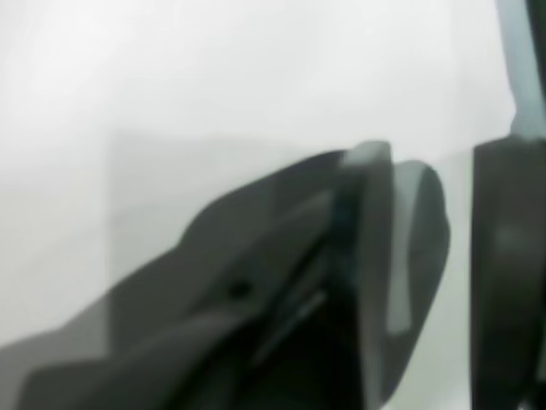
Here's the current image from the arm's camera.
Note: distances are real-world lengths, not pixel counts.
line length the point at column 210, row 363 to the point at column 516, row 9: 0.09 m
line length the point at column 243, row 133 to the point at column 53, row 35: 0.03 m
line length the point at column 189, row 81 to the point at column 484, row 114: 0.05 m
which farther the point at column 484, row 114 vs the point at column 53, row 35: The point at column 484, row 114
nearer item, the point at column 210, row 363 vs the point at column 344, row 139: The point at column 210, row 363
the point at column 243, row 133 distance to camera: 0.11 m
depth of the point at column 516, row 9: 0.12 m
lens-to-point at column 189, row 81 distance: 0.10 m
